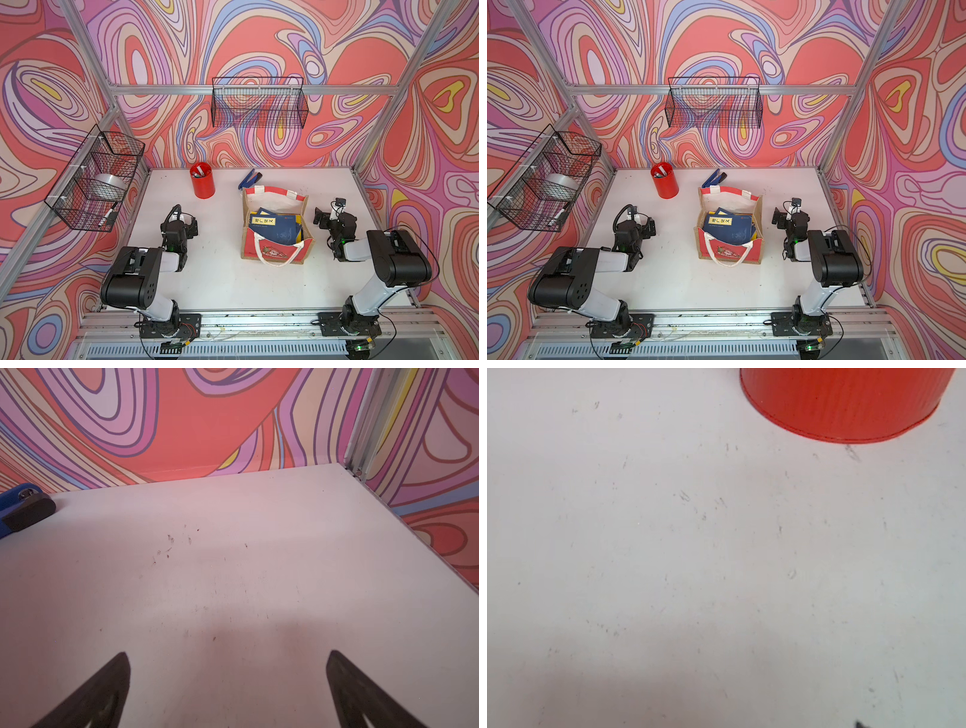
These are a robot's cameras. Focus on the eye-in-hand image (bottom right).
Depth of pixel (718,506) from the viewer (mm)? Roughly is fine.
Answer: 215mm
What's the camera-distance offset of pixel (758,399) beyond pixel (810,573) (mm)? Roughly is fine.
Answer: 47mm
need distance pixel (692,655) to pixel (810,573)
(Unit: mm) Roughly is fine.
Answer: 60mm
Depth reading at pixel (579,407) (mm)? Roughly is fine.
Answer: 248mm
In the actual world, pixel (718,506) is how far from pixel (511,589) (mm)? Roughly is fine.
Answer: 101mm
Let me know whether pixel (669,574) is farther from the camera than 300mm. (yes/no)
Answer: no
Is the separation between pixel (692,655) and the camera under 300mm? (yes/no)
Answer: yes
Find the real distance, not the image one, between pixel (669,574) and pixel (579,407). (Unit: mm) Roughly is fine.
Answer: 121mm
